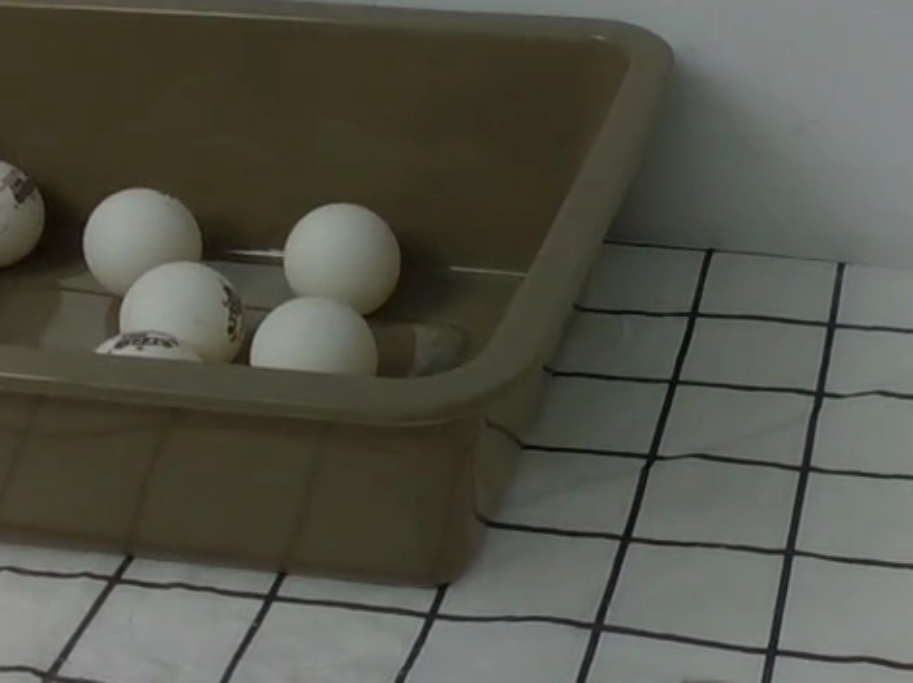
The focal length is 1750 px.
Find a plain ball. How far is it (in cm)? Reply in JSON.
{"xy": [342, 244], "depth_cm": 59.0}
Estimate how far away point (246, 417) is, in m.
0.446
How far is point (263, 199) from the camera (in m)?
0.643
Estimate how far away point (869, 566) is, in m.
0.500
